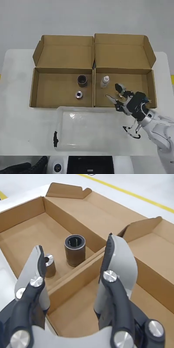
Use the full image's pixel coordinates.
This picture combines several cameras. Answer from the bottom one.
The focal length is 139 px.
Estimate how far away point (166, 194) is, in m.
1.986
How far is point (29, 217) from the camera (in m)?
0.509
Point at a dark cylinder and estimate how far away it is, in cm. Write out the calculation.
Position in the image: (74, 250)
Endpoints: (65, 250), (85, 250)
Size in pixels = 85 - 65 = 20 px
Physical size ≈ 4.8 cm
Distance from the camera = focal length * physical size / size in pixels = 139 * 4.8 / 20 = 33.4 cm
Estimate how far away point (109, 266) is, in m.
0.098
